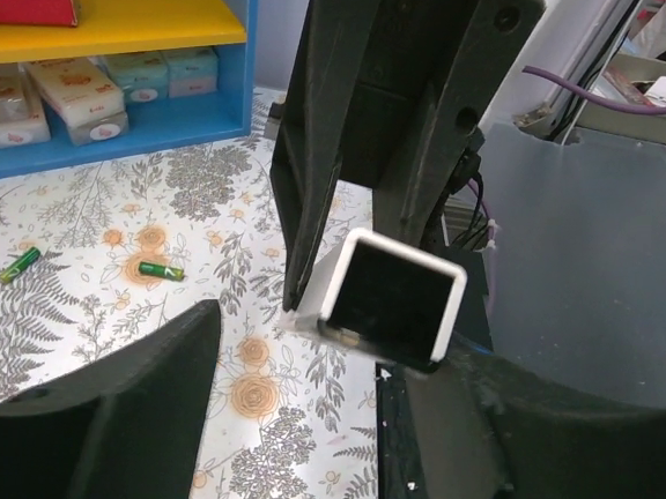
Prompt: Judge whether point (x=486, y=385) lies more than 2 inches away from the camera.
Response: Yes

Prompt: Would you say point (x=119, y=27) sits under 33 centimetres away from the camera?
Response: No

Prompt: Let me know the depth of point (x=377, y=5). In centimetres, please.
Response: 14.3 centimetres or so.

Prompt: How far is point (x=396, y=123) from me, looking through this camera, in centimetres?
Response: It's 18.9 centimetres away.

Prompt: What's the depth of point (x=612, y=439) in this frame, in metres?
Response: Maybe 0.047 metres.

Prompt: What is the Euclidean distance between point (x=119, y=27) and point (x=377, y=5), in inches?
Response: It comes to 16.8 inches.

